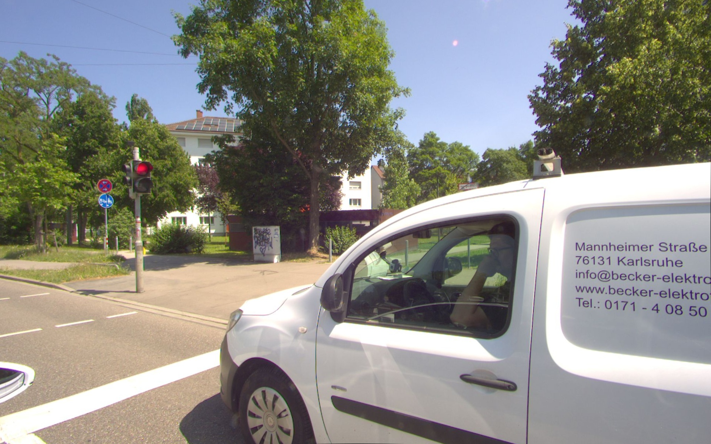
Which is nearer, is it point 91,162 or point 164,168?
point 164,168

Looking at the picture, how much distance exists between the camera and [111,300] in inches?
310

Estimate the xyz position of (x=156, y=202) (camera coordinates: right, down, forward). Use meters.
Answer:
(-17.10, -2.18, 31.13)

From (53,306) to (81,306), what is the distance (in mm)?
537

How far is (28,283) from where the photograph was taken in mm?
10275

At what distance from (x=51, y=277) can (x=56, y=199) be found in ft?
32.0

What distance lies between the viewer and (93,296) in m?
8.49

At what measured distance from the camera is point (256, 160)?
1665 centimetres

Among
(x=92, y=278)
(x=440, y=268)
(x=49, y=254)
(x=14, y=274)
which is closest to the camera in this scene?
(x=440, y=268)

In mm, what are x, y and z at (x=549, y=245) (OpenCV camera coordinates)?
(823, 70, 1544)

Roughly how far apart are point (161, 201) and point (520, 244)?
103 feet

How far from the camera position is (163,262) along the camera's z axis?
14593 mm

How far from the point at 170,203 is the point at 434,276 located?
29.8m

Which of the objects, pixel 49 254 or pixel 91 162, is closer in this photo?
pixel 49 254

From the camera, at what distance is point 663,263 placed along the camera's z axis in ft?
4.44

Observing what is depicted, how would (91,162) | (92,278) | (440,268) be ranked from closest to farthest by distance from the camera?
(440,268)
(92,278)
(91,162)

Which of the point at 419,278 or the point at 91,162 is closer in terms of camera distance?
the point at 419,278

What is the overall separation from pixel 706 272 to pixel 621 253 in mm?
248

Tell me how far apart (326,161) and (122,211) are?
20955 millimetres

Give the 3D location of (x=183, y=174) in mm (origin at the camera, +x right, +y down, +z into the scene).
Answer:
(-13993, -4214, 29589)

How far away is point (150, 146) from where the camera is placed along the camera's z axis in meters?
28.4

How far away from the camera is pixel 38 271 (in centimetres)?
1257

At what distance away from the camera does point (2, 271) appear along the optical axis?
12.6 m
